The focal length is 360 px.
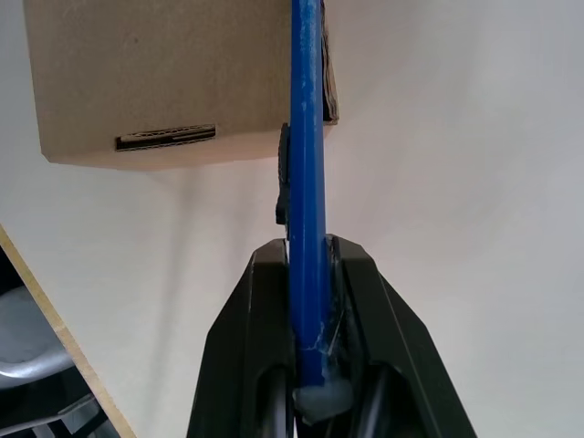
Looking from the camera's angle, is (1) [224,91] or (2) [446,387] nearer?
(2) [446,387]

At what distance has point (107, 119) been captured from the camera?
0.374ft

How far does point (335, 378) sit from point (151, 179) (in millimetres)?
155

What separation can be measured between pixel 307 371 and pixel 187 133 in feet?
0.257

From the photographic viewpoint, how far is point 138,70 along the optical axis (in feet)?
0.365

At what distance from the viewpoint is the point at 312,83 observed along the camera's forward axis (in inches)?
2.99

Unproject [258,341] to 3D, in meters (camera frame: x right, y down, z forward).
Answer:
(-0.005, 0.021, 0.060)

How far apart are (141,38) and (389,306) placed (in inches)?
4.17

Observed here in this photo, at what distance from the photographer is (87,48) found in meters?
0.114

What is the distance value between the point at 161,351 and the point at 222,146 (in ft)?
0.423

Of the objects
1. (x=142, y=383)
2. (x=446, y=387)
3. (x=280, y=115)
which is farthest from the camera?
(x=142, y=383)

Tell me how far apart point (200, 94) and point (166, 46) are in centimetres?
1.9

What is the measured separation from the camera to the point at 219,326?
65 millimetres

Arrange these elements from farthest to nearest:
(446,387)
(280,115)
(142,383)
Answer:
1. (142,383)
2. (280,115)
3. (446,387)

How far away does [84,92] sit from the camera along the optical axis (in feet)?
0.376

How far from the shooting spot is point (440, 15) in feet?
0.542

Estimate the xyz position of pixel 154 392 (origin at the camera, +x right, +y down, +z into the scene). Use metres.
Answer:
(-0.072, 0.096, 0.196)

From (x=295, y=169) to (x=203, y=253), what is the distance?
0.414ft

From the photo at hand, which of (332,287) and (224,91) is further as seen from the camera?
(224,91)

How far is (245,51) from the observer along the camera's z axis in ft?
0.349

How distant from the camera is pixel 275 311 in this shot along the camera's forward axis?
65mm

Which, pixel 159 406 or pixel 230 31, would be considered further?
pixel 159 406

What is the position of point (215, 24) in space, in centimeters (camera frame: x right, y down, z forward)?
(-2.1, -5.8, 10.8)
